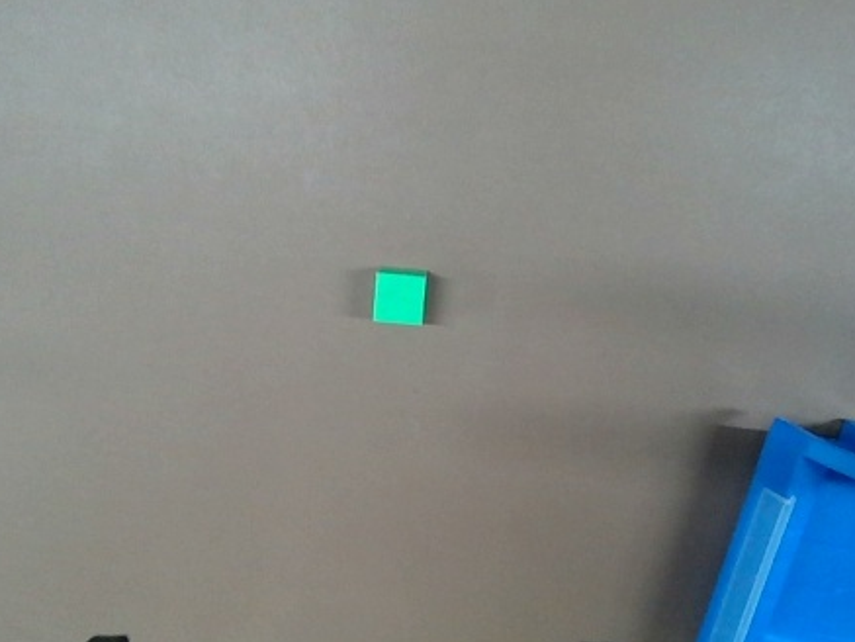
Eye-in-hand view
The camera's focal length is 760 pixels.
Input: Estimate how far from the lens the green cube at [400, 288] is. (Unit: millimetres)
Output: 536
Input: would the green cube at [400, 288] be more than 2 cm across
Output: Yes.
